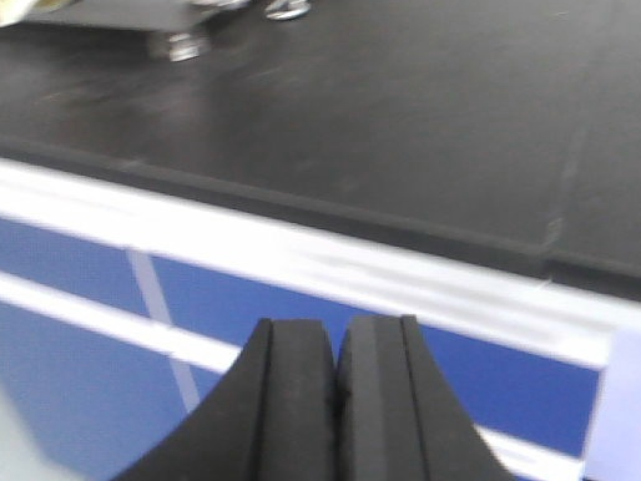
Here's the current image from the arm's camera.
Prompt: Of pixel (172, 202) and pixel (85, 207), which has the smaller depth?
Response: Pixel (172, 202) is nearer the lens.

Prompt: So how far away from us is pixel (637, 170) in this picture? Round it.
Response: Somewhere near 39 cm.

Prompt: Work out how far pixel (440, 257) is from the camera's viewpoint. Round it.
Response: Somewhere near 39 cm.

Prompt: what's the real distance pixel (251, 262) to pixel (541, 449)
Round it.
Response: About 27 cm.

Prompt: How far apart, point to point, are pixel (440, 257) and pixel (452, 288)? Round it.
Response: Looks like 3 cm.

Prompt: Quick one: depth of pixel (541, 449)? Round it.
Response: About 48 cm from the camera.

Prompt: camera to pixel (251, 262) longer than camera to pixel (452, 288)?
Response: yes

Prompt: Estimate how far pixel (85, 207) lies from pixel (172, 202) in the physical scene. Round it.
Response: Approximately 13 cm.

